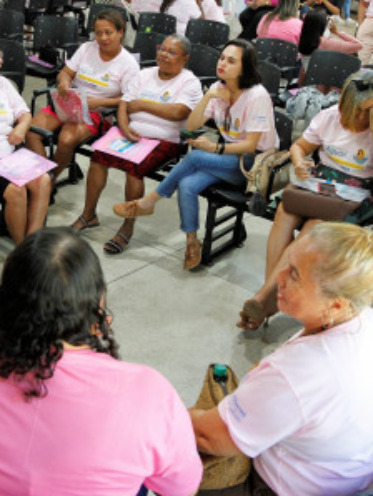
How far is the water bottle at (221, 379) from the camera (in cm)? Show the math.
Endpoints: (224, 364), (223, 395)
Actual size ≈ 8.7 cm
Size in the image = sqrt((224 - 223)^2 + (395 - 364)^2) = 31 px
Focal length ≈ 650 px
Distance from the camera = focal length * actual size / size in the image = 650 * 8.7 / 31 = 182.4 cm
